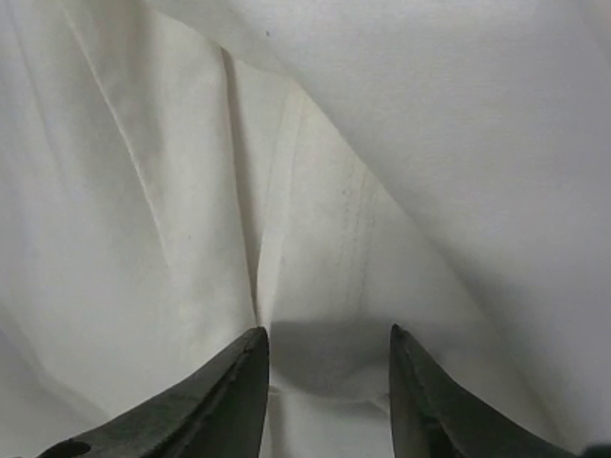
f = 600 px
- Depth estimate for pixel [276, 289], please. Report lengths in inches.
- 5.8 inches.
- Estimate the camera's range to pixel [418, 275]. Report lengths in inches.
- 5.4 inches.
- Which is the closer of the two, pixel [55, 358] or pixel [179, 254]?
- Pixel [179, 254].
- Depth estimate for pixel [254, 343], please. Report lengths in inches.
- 5.3 inches.
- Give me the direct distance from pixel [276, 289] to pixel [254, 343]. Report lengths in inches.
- 0.7 inches.
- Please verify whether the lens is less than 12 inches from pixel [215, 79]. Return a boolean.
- True
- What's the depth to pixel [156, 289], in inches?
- 6.1 inches.
